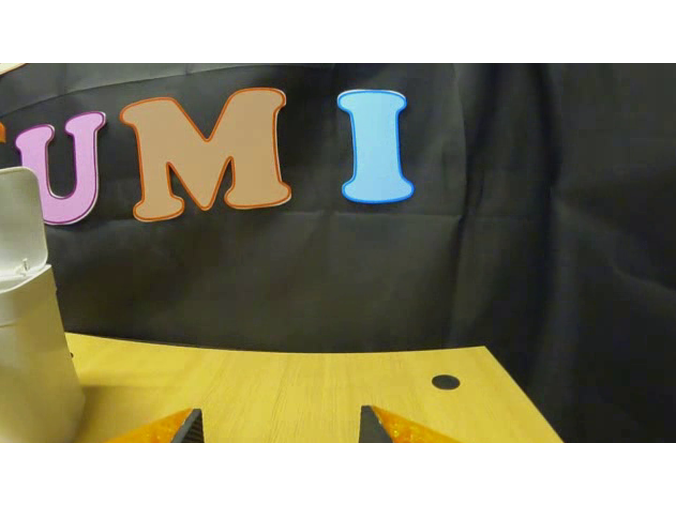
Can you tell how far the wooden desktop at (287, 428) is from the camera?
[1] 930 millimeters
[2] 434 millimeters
[2]

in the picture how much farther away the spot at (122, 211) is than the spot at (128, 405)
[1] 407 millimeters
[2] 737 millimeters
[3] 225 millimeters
[3]

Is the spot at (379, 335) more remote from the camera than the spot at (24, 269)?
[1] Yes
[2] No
[1]

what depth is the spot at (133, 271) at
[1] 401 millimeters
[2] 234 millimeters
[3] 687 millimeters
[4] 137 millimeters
[3]

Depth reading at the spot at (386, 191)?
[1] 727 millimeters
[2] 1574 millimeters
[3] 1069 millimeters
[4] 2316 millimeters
[1]

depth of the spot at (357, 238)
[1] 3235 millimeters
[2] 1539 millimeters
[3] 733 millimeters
[3]

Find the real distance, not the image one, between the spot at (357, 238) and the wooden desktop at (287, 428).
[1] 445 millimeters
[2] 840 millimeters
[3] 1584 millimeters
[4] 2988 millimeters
[1]

